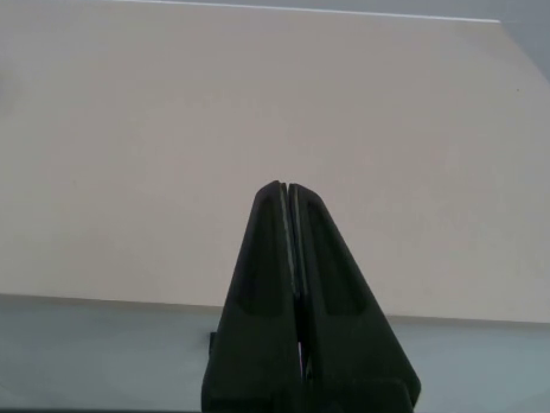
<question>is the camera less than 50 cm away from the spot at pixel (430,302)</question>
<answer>yes</answer>
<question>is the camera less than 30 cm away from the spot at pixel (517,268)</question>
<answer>no</answer>
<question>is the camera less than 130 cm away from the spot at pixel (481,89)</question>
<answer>yes</answer>
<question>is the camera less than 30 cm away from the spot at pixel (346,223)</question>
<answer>no</answer>
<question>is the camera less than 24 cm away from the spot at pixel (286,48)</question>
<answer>no</answer>
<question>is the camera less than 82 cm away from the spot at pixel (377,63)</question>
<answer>yes</answer>
